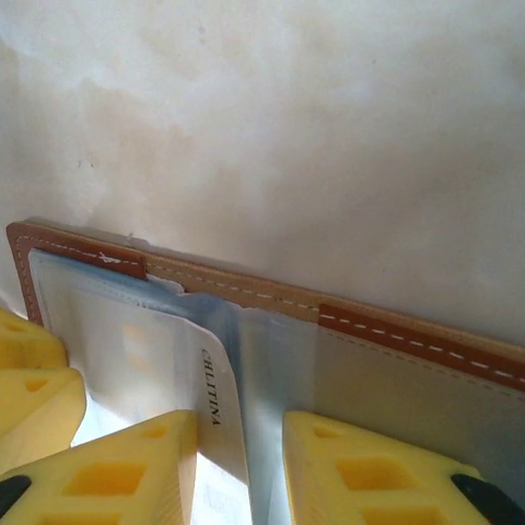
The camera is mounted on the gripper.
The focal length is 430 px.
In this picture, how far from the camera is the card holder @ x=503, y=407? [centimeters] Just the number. 6.6
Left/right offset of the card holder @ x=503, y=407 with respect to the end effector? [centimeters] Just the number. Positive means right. 4.0
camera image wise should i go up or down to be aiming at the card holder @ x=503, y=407 up
